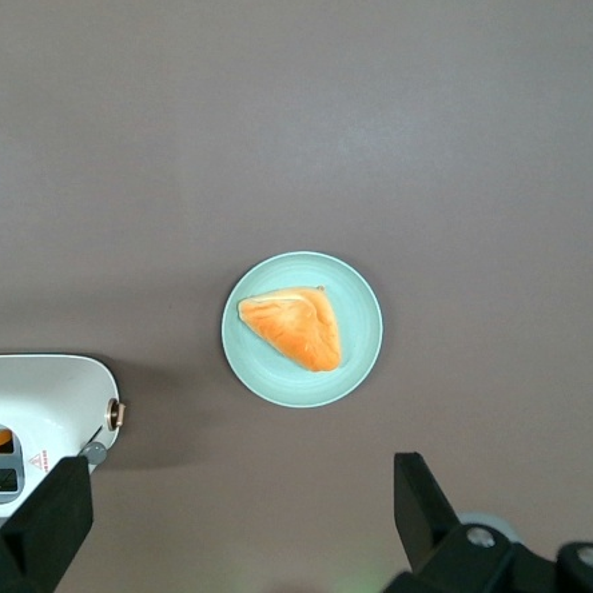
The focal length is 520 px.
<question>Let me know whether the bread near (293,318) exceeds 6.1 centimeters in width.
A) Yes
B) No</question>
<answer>A</answer>
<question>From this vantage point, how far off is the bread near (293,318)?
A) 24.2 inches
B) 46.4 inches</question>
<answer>A</answer>
